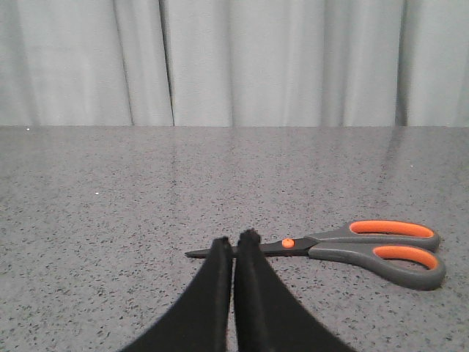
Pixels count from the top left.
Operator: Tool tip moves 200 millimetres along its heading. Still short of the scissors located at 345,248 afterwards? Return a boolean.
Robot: False
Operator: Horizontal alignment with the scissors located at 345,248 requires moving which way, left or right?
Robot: Right
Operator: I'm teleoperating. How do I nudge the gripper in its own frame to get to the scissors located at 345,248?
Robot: 87 millimetres right, 89 millimetres down, 139 millimetres forward
